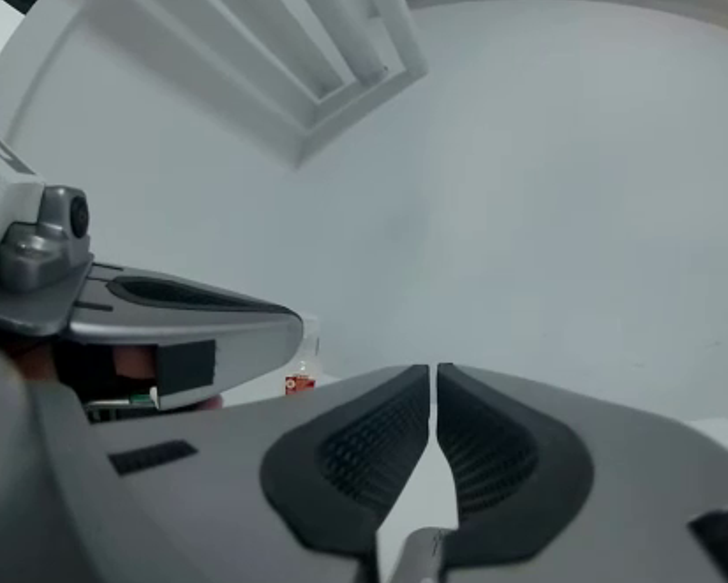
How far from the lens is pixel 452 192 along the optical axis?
0.788 metres

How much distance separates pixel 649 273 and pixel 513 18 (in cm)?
121.4

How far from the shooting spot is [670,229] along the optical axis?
0.446 meters

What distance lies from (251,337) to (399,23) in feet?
3.628

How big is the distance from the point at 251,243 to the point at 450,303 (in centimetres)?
76.1

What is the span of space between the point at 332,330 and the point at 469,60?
119.8cm

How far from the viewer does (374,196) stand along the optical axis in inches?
36.65

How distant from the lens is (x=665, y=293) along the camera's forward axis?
46.6 cm

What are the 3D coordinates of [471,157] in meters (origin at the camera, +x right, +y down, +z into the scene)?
(0.348, -0.442, 0.757)

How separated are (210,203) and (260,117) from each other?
0.415 metres

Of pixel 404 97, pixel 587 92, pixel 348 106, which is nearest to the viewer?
pixel 587 92

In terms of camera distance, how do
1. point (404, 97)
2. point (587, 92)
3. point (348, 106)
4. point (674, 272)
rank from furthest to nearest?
point (348, 106), point (404, 97), point (587, 92), point (674, 272)

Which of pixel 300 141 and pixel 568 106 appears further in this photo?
pixel 300 141

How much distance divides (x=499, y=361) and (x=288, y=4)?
1.530 m

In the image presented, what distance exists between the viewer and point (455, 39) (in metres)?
0.792

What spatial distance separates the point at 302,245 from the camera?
1078 millimetres

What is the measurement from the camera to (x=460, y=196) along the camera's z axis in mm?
774

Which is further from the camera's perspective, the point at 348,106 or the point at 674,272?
the point at 348,106

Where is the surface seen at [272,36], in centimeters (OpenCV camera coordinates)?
(-47.0, -104.9, 83.6)

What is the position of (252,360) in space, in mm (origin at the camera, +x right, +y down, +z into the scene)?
(-47, 30, 116)

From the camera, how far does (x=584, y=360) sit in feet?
1.938

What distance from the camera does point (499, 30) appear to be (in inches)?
27.27
